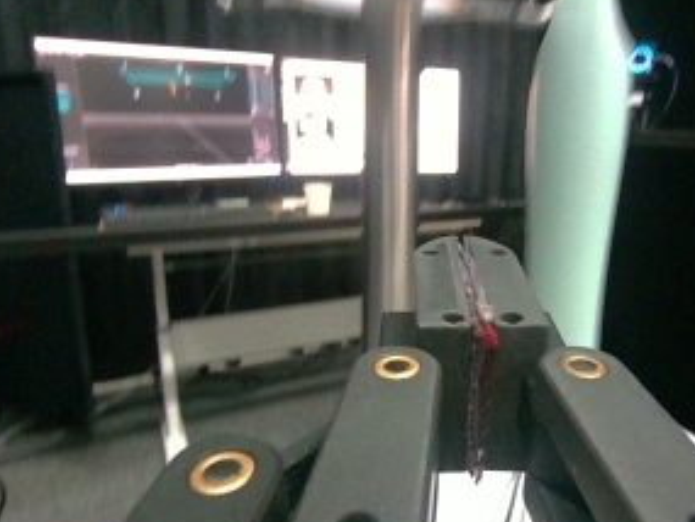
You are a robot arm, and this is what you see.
For the spot at pixel (623,408) and the spot at pixel (37,181), which is farther from the camera?
spot at pixel (37,181)

I want to know how far the spot at pixel (466,35) is from the camera. (in m) Digits only.
2.24

Compared to the spot at pixel (669,335), how much farther from the lens is the spot at pixel (432,164) in m? Digits only.
0.48

Need depth of the spot at pixel (8,159) from the camera. (in m) Digits only.
1.50

Now find how far the spot at pixel (208,415) is from the spot at pixel (8,159). (in m) Digits only.
1.01

Tell me the distance from the viewpoint to the spot at pixel (208,415). (in m) Digits only.
1.94

